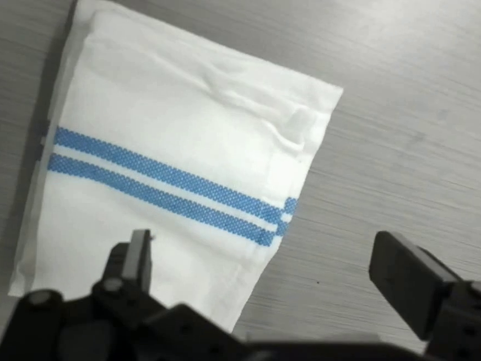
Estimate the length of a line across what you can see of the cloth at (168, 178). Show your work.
Actual size ~ 15.3 cm
Endpoints: (45, 144), (293, 214)
Apparent size = sqrt((293 - 45)**2 + (214 - 144)**2) = 258 px
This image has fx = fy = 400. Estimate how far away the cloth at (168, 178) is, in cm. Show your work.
Depth = focal length * actual size / apparent size = 400 * 15.3 / 258 = 23.7 cm
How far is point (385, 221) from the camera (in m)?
0.29
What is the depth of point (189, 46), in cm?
22.2
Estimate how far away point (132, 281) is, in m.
0.12
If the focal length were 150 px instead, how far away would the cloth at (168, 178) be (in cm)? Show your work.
Depth = focal length * actual size / apparent size = 150 * 15.3 / 258 = 8.9 cm
